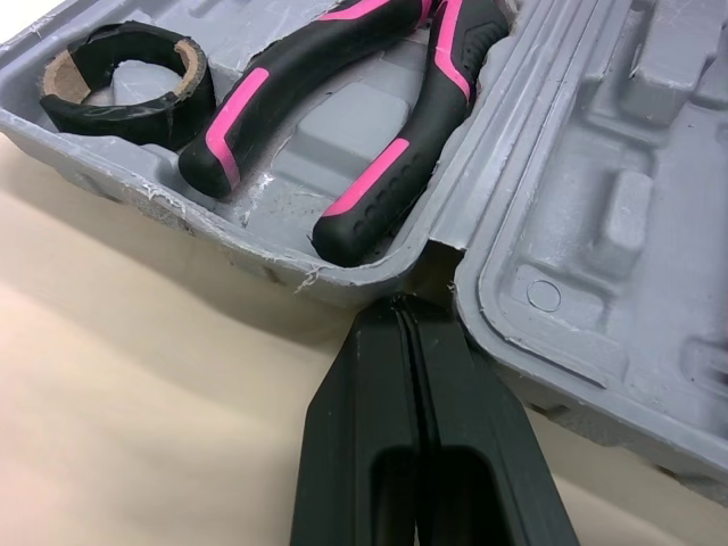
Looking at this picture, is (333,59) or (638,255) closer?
(638,255)

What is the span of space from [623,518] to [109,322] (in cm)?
11.5

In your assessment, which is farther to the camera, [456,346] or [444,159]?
[444,159]

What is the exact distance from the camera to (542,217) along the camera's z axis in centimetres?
10.2

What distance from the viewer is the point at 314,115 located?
0.117m

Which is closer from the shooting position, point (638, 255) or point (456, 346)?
point (456, 346)

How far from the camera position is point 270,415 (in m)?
0.092

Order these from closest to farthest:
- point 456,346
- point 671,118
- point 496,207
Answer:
1. point 456,346
2. point 496,207
3. point 671,118

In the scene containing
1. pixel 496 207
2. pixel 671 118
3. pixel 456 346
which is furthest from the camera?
pixel 671 118

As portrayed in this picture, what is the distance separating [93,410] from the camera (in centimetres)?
9.3

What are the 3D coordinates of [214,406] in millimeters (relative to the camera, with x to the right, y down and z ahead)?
(-31, 27, 93)

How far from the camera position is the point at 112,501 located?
85 mm

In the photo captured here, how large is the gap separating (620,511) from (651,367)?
28 mm

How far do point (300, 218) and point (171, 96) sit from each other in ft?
0.147

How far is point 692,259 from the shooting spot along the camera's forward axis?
100mm

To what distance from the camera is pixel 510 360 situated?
75mm

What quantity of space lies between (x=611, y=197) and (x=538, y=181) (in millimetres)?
20

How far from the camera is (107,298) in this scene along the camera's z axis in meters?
0.105

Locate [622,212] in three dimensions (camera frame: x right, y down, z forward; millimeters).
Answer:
(58, -15, 100)

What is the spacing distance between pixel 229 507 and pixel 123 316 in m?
0.050

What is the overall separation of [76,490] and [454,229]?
0.089 meters

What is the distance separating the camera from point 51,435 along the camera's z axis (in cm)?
9.0

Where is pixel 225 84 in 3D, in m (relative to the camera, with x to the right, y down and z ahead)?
(-0.038, -0.053, 0.121)
